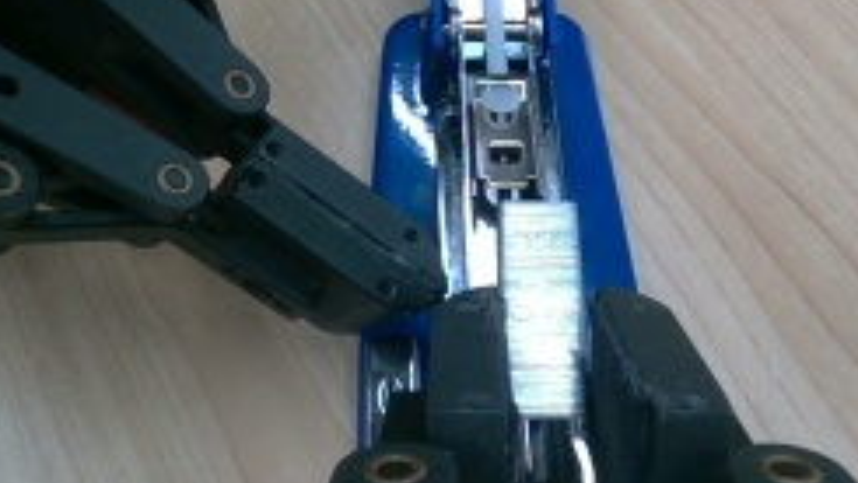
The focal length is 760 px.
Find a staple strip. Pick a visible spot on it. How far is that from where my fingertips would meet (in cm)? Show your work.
Where the fingertips would meet: at (545, 358), depth ≈ 11.2 cm
Staple strip: at (541, 306), depth ≈ 9.7 cm
Ahead = object depth - fingertip depth = 9.7 - 11.2 = -1.5 cm
Right of the fingertips ≈ -0.2 cm
Down from the fingertips ≈ -0.8 cm
Straight-line distance = √(ahead² + right² + down²) = √((-1.5)² + (-0.2)² + (-0.8)²) = 1.7 cm
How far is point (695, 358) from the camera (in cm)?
8.0
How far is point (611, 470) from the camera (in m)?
0.084
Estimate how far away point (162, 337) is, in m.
0.157
